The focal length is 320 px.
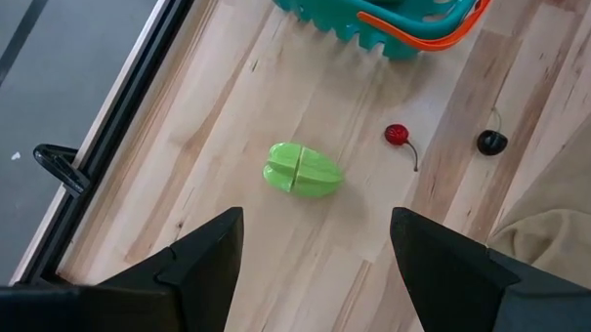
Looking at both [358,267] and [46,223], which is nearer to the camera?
[358,267]

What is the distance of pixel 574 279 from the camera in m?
0.278

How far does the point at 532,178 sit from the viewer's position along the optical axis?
0.316 m

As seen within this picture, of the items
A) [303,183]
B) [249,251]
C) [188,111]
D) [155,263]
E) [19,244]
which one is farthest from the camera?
[19,244]

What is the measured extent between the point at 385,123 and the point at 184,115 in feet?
0.749

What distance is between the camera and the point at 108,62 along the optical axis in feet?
4.388

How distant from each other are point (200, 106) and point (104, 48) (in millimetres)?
1291

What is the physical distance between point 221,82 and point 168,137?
88 mm

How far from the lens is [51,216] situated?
0.363 meters

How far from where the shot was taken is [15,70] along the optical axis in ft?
4.576

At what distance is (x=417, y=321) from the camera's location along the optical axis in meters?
0.311

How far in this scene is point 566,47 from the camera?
0.328 metres

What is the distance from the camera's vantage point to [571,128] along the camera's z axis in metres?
0.317

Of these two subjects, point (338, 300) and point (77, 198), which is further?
point (77, 198)

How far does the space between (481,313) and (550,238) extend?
30.9cm

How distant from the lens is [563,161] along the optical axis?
31.4 cm

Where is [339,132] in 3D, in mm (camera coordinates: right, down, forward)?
(48, -37, 345)

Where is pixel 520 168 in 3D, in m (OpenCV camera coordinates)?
(0.228, 0.003, 0.318)

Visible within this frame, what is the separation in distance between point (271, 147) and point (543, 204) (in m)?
0.283

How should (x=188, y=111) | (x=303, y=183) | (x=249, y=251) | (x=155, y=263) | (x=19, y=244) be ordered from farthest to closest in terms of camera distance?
(x=19, y=244), (x=188, y=111), (x=249, y=251), (x=303, y=183), (x=155, y=263)

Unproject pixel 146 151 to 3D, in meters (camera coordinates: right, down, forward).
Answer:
(-0.175, -0.016, 0.368)

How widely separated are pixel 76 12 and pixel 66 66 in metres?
0.255

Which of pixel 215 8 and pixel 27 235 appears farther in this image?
pixel 27 235
